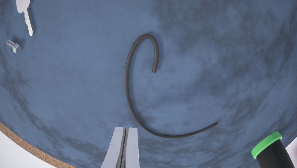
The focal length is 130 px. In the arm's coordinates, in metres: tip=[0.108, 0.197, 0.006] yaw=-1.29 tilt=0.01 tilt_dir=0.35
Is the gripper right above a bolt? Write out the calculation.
Bolt: at (14, 46)
Spot straight below the gripper: (130, 110)
Offset right in the image ~ -0.122 m
Offset up in the image ~ 0.081 m
Image right, in the arm's axes = (cos(yaw), sin(yaw)) = (cos(-1.29), sin(-1.29)) = (0.277, -0.961)
Image up, in the arm's axes = (-sin(yaw), cos(yaw)) = (0.961, 0.277)
Move = offset right * image right + offset up * image up = -0.122 * (0.277, -0.961) + 0.081 * (0.961, 0.277) = (0.044, 0.140) m
Target = tip + move = (0.108, 0.197) + (0.044, 0.140) = (0.152, 0.337) m
Distance to move = sqrt(0.044**2 + 0.140**2) = 0.147 m
Lined up (within 0.02 m)? 0.147 >= 0.02, so no
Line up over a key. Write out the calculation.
Key: at (26, 13)
Spot straight below the gripper: (130, 110)
Offset right in the image ~ -0.095 m
Offset up in the image ~ 0.108 m
Image right, in the arm's axes = (cos(yaw), sin(yaw)) = (cos(-1.29), sin(-1.29)) = (0.277, -0.961)
Image up, in the arm's axes = (-sin(yaw), cos(yaw)) = (0.961, 0.277)
Move = offset right * image right + offset up * image up = -0.095 * (0.277, -0.961) + 0.108 * (0.961, 0.277) = (0.077, 0.121) m
Target = tip + move = (0.108, 0.197) + (0.077, 0.121) = (0.185, 0.318) m
Distance to move = sqrt(0.077**2 + 0.121**2) = 0.143 m
Lined up already (within 0.02 m)? 0.143 >= 0.02, so no
